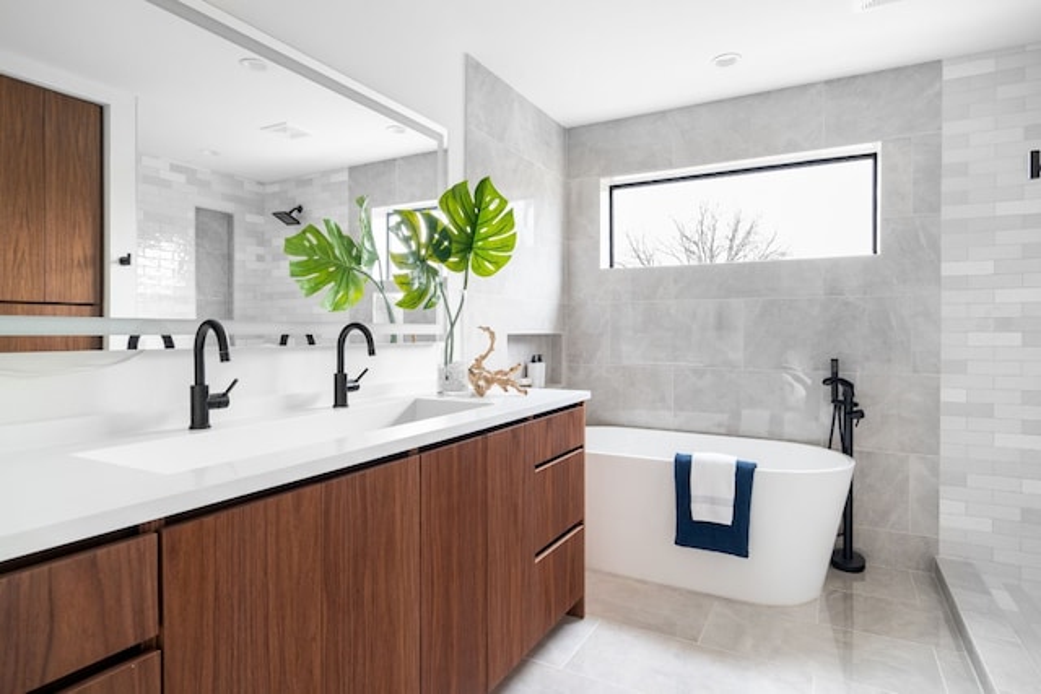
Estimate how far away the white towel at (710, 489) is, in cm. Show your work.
Edges: (713, 453), (710, 523)
Actual size ~ 29.3 cm
Size in the image = sqrt((713 - 710)**2 + (523 - 453)**2) = 70 px
Focal length ~ 600 px
Distance = focal length * actual size / size in the image = 600 * 29.3 / 70 = 251.1 cm
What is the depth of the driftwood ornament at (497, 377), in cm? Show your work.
Edges: (482, 326), (482, 397)
Actual size ~ 27.1 cm
Size in the image = 397 - 326 = 71 px
Distance = focal length * actual size / size in the image = 600 * 27.1 / 71 = 229.0 cm
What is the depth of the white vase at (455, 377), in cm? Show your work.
Edges: (454, 361), (453, 393)
Actual size ~ 12.4 cm
Size in the image = sqrt((454 - 453)**2 + (393 - 361)**2) = 32 px
Distance = focal length * actual size / size in the image = 600 * 12.4 / 32 = 232.5 cm
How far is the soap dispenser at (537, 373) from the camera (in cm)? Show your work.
Edges: (537, 353), (536, 388)
Actual size ~ 19.7 cm
Size in the image = sqrt((537 - 536)**2 + (388 - 353)**2) = 35 px
Distance = focal length * actual size / size in the image = 600 * 19.7 / 35 = 337.7 cm
